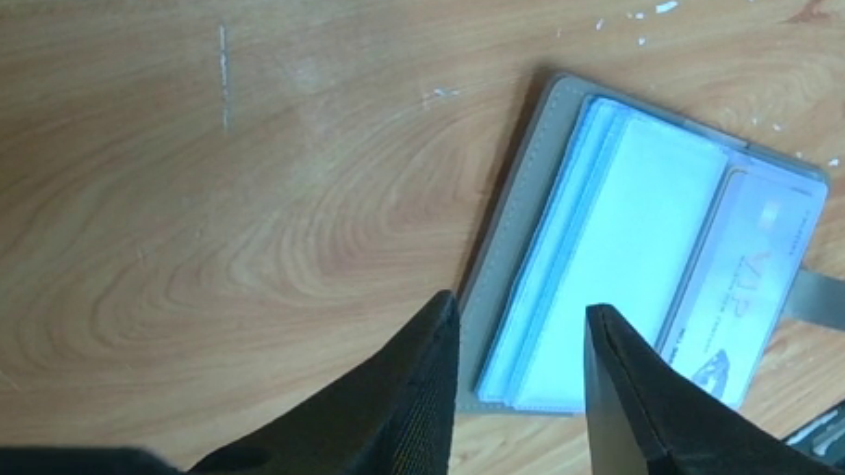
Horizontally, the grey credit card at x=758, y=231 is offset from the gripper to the right.
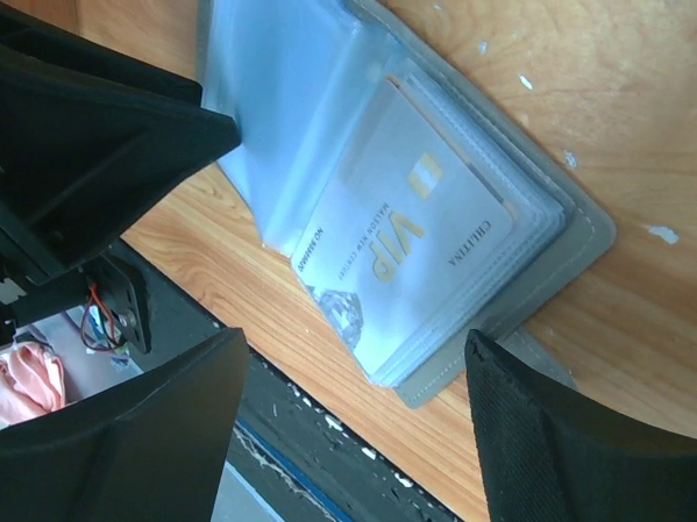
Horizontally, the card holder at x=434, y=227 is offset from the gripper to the right.
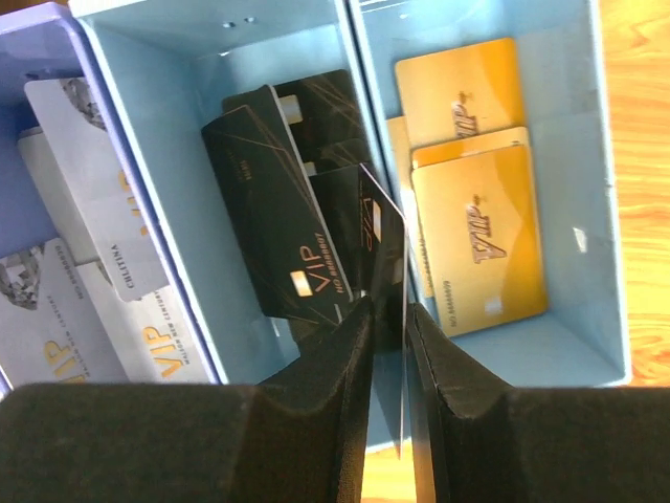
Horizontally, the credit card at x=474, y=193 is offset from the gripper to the right.
